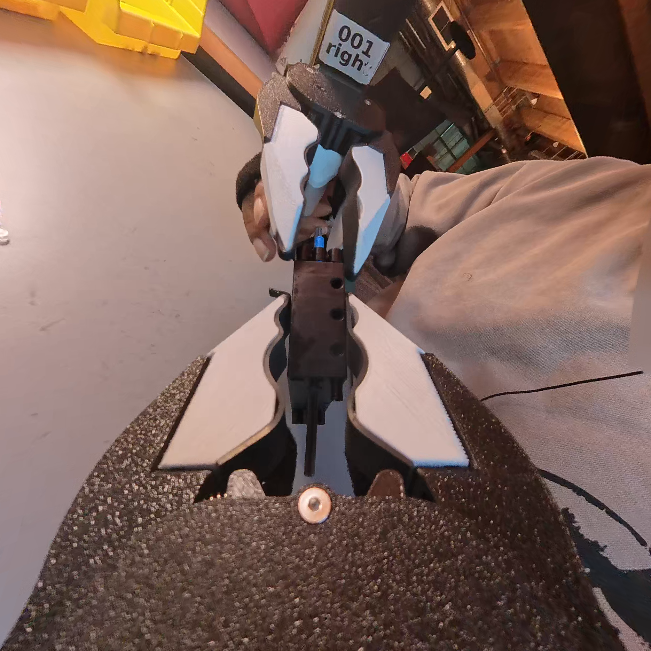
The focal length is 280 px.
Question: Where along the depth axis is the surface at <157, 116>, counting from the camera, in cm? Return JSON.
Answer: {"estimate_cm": 34}

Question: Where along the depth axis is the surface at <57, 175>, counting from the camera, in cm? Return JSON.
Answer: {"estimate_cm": 20}

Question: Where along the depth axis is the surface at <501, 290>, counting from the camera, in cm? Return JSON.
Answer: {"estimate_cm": 25}

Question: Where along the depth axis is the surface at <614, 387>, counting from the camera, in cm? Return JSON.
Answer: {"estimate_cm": 18}

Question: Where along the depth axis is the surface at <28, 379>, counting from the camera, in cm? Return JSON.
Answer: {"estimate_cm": 13}

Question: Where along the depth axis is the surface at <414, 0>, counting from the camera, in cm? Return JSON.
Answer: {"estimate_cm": 16}

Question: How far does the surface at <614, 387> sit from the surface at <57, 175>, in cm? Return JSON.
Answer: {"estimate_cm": 41}

